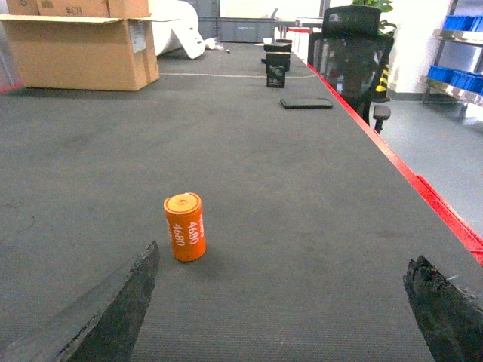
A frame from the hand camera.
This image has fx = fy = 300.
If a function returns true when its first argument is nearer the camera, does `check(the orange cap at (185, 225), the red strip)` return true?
yes

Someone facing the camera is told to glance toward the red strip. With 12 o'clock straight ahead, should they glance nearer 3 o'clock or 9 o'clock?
9 o'clock

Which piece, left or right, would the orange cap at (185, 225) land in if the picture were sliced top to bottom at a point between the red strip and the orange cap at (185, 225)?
left

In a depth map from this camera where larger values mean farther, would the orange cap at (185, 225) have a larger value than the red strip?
no

